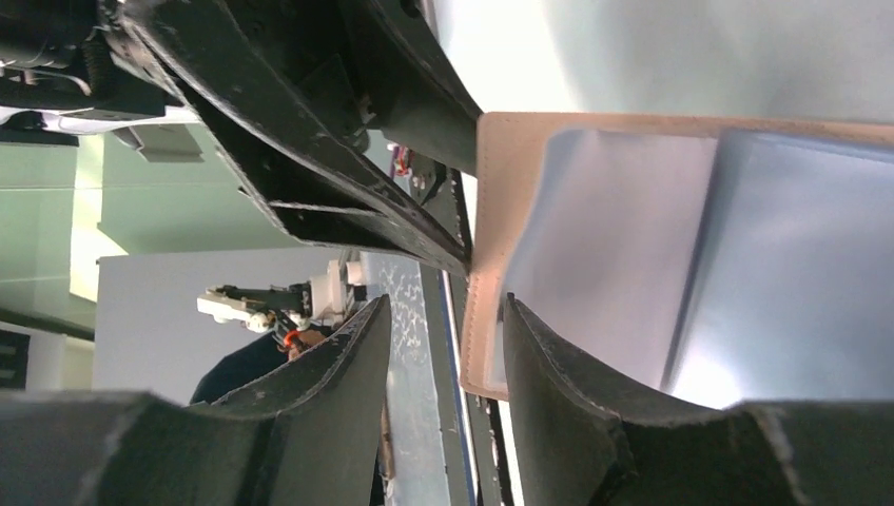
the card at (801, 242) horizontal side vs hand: right
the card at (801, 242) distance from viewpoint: 116 mm
